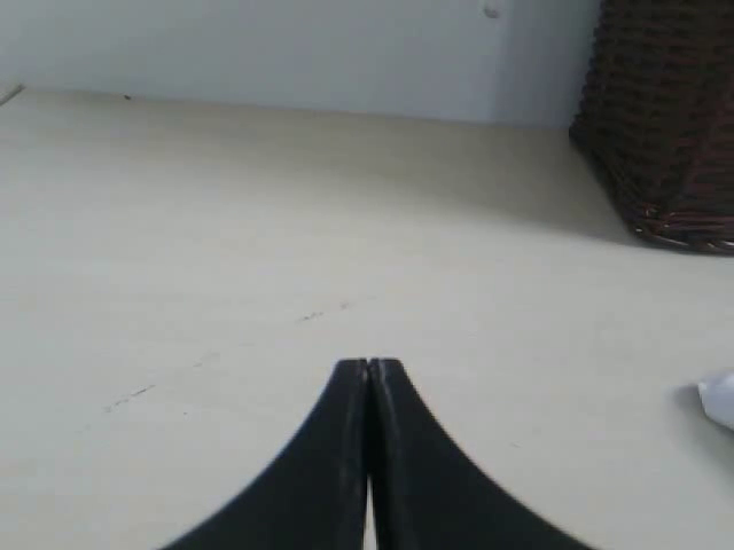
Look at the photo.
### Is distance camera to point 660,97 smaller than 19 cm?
no

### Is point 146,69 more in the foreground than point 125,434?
no

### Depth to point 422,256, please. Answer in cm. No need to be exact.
Measured from the camera, point 422,256 is 44 cm away.

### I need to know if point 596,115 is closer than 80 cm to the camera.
yes

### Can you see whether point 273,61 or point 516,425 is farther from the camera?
Of point 273,61 and point 516,425, the camera is farther from point 273,61.

